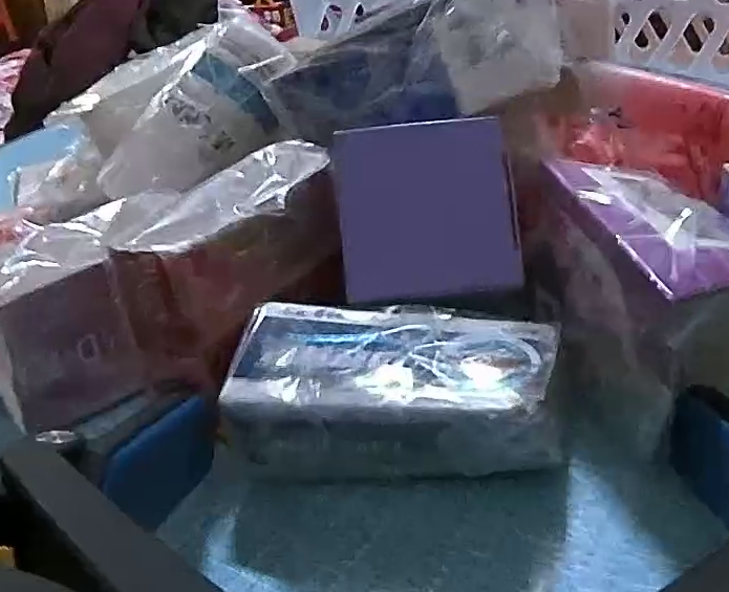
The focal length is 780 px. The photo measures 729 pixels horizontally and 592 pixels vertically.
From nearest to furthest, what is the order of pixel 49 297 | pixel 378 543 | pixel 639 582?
pixel 639 582 → pixel 378 543 → pixel 49 297

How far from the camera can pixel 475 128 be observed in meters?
0.170

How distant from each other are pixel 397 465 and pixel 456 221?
57mm

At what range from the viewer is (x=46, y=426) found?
0.177 metres

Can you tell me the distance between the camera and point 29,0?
10.940ft

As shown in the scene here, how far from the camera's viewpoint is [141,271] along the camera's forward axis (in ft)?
0.556

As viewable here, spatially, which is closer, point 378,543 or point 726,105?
point 378,543

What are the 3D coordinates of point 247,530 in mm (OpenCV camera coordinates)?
(-25, 48, 155)

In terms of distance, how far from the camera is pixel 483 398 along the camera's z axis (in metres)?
0.123

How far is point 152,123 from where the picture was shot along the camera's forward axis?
0.227m

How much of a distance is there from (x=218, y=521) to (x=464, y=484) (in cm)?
5.1

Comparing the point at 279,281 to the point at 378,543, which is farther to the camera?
the point at 279,281

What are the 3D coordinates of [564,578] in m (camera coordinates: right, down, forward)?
(0.035, 0.052, 0.131)

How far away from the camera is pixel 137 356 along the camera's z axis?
0.182 meters

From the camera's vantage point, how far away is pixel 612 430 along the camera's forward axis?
0.528 ft

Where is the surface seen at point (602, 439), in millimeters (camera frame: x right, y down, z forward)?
(50, 32, 161)

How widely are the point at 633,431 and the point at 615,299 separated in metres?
0.029

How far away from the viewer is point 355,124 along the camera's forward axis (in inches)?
8.02

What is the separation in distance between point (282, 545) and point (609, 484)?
0.217ft

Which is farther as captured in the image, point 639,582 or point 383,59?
point 383,59

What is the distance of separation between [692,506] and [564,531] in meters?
0.026

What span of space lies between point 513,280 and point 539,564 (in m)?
0.060

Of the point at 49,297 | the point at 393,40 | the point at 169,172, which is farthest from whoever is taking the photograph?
the point at 169,172
